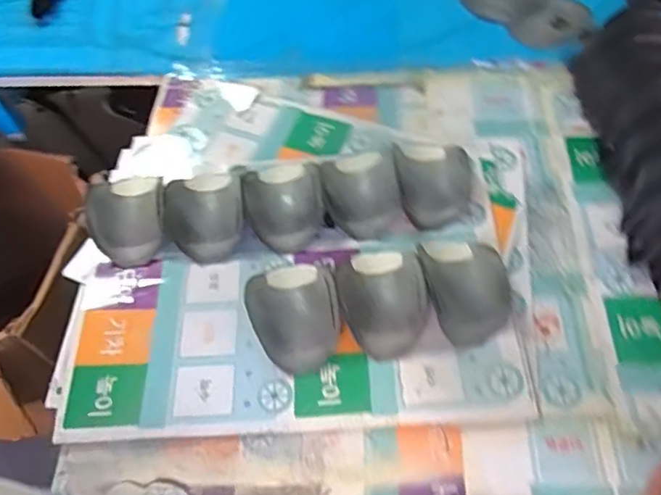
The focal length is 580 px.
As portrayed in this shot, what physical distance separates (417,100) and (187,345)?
510mm

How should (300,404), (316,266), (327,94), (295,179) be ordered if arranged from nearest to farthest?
(300,404) < (316,266) < (295,179) < (327,94)

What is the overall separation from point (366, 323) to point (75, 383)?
13.81 inches

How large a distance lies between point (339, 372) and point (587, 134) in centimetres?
52.5

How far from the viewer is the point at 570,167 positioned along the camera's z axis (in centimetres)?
83.5

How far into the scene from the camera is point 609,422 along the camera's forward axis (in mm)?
637

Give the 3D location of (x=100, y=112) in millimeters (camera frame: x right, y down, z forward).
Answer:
(-738, -433, 1852)

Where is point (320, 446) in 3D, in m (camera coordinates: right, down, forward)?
(-0.011, 0.220, 0.645)

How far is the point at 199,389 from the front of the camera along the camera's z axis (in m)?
0.675

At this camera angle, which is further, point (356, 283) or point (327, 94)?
point (327, 94)

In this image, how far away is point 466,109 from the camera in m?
0.908

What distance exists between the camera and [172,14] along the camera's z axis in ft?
3.543

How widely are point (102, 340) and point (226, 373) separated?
16.2 centimetres

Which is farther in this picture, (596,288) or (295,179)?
(295,179)

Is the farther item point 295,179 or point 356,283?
point 295,179

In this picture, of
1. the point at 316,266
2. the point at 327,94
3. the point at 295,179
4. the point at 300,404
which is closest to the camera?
the point at 300,404

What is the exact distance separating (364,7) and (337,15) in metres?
0.055

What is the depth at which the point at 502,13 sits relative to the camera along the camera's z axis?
1.044 metres

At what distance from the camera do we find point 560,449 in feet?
2.035

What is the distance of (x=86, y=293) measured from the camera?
756 mm

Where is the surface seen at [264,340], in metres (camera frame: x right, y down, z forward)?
(-0.080, 0.112, 0.702)

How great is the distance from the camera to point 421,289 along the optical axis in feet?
2.253

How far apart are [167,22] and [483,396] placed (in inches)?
33.25
